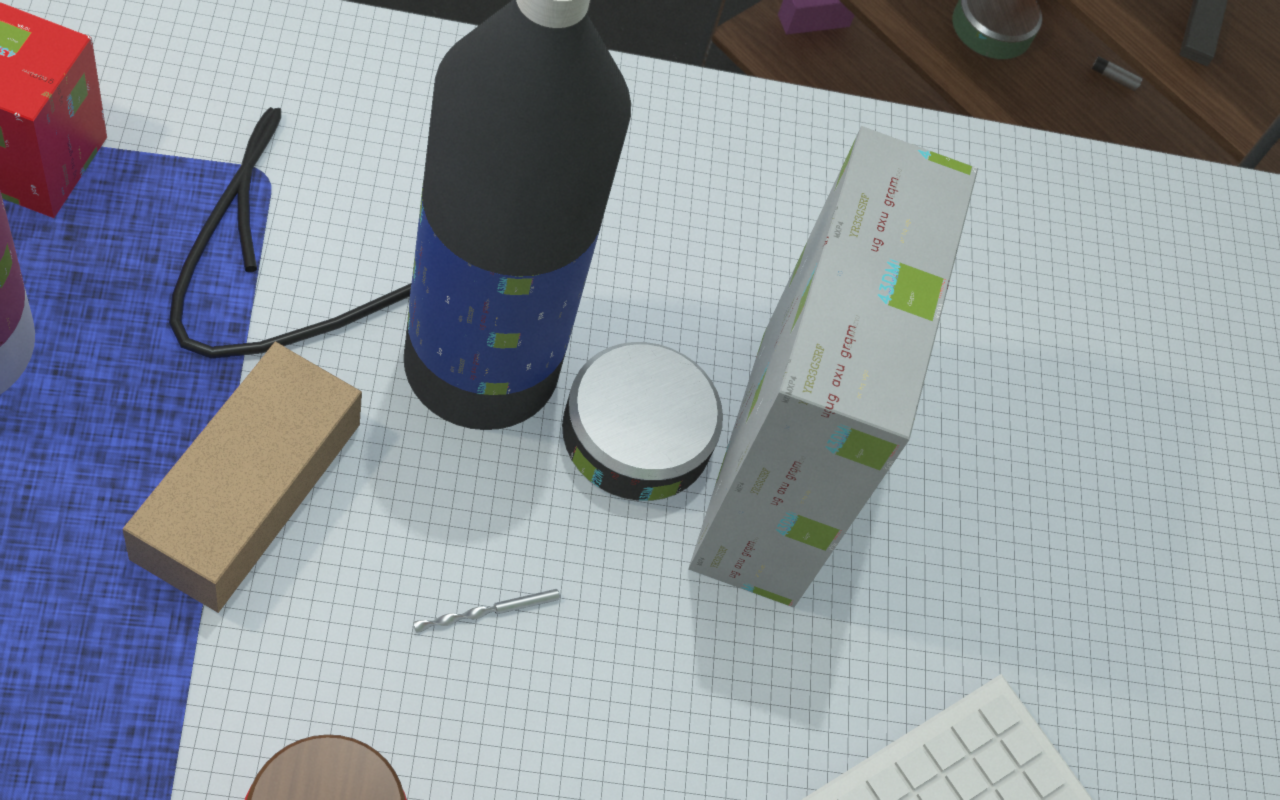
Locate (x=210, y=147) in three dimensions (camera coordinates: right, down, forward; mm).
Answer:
(-251, -147, 975)

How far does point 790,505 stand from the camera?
0.808 metres

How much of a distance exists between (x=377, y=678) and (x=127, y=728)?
121 millimetres

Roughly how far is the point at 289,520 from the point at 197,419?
7.6 cm

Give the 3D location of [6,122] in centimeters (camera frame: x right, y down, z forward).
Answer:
(-32.8, -14.4, 86.5)

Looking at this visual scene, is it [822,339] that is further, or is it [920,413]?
[920,413]

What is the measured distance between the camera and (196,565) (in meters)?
0.807

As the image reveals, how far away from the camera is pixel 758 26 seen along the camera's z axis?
1.912m

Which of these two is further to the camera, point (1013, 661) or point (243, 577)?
point (1013, 661)

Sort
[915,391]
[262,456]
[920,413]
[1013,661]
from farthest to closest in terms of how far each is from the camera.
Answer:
[920,413] → [1013,661] → [262,456] → [915,391]

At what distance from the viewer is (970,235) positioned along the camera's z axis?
1.045 m

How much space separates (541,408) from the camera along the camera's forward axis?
3.051 ft

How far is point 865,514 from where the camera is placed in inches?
36.81

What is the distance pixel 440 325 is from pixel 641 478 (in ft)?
0.445

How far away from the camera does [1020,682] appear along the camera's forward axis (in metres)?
0.902

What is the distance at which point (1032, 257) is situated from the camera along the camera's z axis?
3.431 feet

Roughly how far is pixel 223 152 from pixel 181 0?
11.8 centimetres
